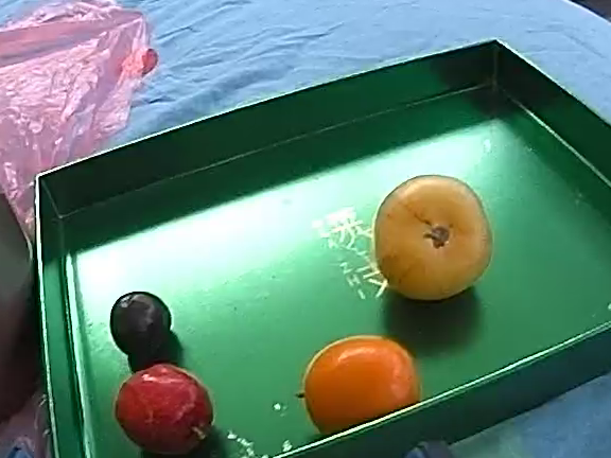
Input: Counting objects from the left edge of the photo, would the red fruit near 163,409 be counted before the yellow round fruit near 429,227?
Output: yes
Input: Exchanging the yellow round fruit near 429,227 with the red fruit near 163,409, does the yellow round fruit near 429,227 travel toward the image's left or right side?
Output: left
